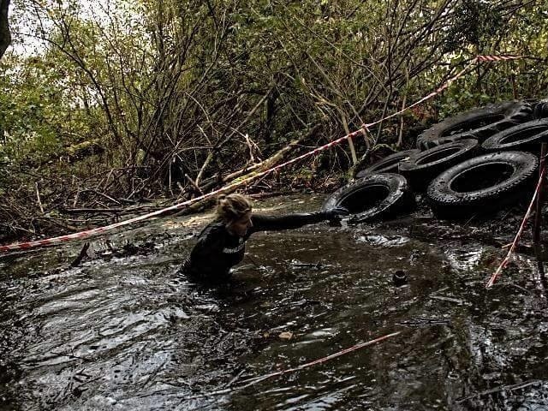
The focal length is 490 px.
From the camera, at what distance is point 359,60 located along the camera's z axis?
10.0 meters

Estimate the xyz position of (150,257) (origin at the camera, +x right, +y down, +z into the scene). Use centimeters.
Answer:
(-158, 66, 634)

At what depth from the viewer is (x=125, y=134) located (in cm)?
1262

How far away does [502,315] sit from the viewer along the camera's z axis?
10.9ft

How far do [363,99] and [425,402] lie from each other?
8.74 meters

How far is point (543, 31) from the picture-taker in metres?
10.4

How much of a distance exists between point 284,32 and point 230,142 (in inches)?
152

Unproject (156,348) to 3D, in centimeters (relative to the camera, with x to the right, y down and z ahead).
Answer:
(-85, 103, 360)

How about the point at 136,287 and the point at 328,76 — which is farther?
the point at 328,76

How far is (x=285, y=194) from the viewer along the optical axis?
10107mm

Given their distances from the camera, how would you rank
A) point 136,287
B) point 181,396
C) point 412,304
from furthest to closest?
1. point 136,287
2. point 412,304
3. point 181,396

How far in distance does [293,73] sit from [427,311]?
8318 mm

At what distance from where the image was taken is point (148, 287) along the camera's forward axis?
5.05m

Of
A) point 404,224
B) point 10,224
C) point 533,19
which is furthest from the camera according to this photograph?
point 533,19

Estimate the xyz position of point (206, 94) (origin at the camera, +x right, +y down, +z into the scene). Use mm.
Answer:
(-1600, -2643, 11809)

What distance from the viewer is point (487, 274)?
4142 mm

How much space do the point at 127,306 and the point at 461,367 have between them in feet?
9.77

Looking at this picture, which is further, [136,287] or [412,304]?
[136,287]

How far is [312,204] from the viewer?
858 cm

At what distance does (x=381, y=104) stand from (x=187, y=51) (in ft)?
14.3

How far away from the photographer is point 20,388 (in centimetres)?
320

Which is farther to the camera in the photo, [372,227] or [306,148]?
[306,148]

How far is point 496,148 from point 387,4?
14.1ft
